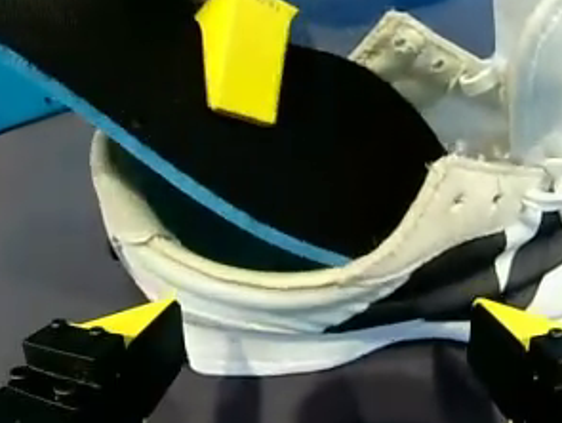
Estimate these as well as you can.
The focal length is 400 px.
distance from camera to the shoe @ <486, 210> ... 4.2 inches
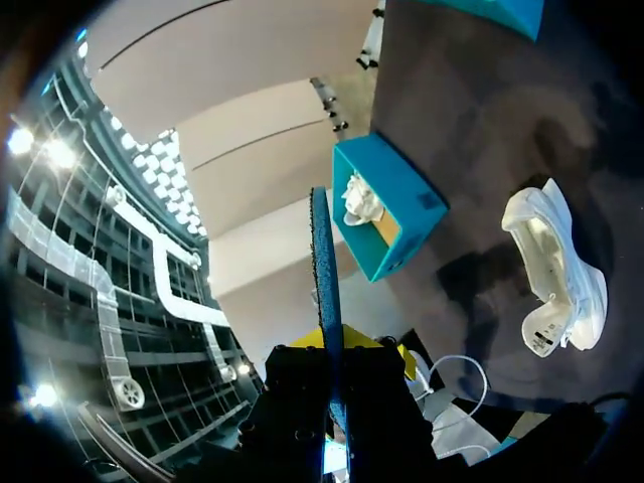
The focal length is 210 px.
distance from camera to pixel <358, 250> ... 30.4 inches
